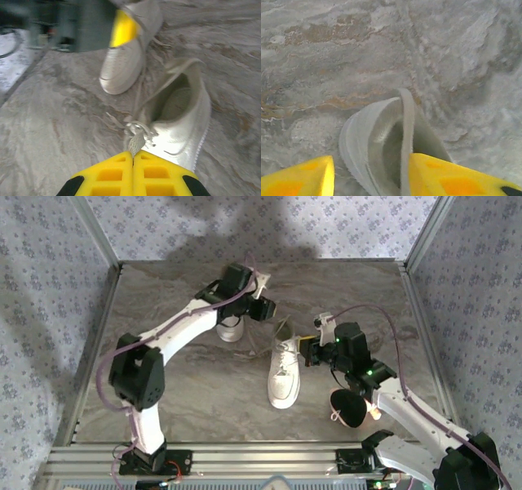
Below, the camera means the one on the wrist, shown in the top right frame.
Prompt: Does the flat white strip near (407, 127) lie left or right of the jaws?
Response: Right

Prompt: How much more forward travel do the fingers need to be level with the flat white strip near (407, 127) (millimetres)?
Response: 61 mm

